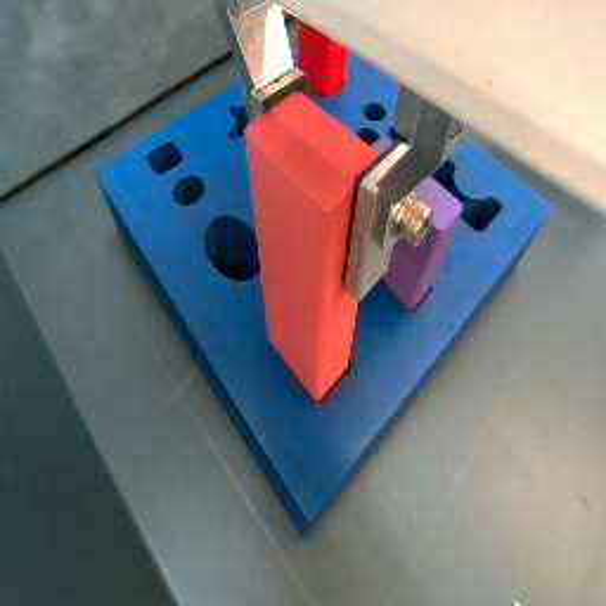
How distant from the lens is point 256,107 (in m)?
0.131

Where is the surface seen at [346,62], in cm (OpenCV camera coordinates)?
(4.6, -16.3, 33.0)

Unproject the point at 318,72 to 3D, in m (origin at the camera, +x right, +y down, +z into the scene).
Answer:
(0.018, -0.139, 0.293)

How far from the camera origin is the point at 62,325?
0.883 feet

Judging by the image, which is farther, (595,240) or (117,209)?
(595,240)

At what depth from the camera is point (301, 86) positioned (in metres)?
0.136

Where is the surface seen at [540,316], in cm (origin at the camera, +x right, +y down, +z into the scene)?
(18.7, 0.6, 28.0)

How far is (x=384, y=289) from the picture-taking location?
228mm

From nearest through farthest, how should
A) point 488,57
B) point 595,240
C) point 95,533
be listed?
point 488,57
point 95,533
point 595,240

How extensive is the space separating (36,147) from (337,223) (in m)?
0.333

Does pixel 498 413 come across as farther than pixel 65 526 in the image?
Yes

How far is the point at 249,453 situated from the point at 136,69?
307 millimetres

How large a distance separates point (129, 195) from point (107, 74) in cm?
15.8

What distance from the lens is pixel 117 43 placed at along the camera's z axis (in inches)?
13.89

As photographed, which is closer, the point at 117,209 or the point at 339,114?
the point at 117,209

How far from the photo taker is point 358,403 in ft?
0.643

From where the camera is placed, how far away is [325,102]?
304 millimetres

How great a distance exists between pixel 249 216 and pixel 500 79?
7.88 inches

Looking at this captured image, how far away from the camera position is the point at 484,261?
0.237 metres

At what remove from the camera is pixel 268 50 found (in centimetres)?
12.8

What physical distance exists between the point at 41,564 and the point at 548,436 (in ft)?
0.931

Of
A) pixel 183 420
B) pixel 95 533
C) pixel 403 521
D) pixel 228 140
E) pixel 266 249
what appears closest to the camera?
pixel 266 249

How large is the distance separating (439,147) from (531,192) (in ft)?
0.683
